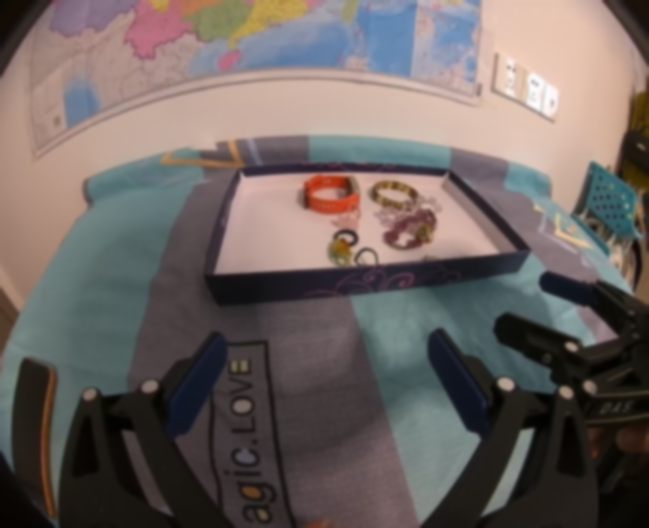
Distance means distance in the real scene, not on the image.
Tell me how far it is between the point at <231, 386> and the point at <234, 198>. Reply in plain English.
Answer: 19.9 cm or so.
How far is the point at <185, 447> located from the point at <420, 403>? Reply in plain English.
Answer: ~14.0 cm
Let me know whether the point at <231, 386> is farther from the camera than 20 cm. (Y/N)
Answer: N
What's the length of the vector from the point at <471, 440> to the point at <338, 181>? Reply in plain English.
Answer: Close to 29.1 cm.
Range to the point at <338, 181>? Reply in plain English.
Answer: It's 29.4 cm away.
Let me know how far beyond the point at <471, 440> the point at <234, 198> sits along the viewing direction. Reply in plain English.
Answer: My estimate is 15.4 cm.
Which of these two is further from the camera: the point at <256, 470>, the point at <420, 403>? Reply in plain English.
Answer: My answer is the point at <420, 403>.
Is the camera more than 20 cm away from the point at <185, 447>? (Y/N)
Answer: N
